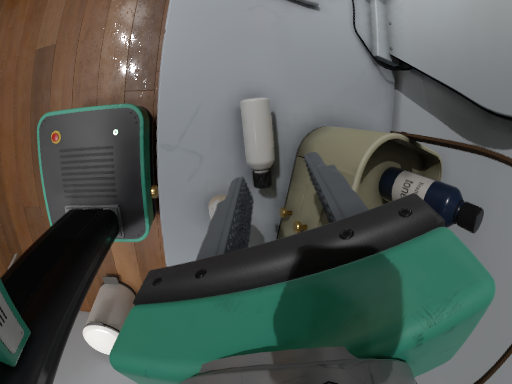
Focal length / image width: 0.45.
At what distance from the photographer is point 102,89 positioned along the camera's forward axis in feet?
2.596

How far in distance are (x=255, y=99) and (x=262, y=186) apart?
0.107 m

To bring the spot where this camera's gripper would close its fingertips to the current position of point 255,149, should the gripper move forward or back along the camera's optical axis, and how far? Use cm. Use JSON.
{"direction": "forward", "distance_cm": 8.1}

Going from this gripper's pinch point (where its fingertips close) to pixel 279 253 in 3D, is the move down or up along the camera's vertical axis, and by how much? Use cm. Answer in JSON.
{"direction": "down", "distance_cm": 3.0}

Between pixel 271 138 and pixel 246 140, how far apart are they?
1.18 inches

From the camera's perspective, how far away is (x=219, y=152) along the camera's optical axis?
0.288 metres

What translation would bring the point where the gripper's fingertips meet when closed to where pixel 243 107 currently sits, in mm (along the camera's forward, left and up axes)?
(70, 32, 88)

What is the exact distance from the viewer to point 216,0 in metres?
0.223

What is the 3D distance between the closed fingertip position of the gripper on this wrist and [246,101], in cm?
11.7

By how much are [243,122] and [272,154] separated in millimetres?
52

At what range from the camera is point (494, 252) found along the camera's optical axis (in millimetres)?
171

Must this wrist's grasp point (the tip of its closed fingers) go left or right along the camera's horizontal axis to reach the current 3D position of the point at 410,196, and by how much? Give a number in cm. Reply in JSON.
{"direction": "right", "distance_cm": 3.5}

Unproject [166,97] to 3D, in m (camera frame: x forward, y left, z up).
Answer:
(0.250, 0.110, 0.116)

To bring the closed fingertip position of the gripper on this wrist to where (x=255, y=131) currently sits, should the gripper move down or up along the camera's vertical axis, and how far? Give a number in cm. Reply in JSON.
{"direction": "up", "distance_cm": 5.9}

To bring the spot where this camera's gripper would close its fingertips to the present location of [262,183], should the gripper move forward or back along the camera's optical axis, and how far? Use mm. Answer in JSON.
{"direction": "forward", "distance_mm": 100}

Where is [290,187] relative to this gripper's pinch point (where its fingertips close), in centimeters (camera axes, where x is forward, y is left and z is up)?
(13.4, -3.1, -0.5)

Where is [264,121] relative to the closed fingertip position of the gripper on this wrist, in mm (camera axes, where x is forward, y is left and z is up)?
(71, 8, 71)

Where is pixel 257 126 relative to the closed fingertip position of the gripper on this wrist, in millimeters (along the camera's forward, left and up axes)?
(71, 16, 64)

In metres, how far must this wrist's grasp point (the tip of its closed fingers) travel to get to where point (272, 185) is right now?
0.137

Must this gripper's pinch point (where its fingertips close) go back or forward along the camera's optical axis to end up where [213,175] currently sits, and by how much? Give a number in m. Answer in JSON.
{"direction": "forward", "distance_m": 0.111}
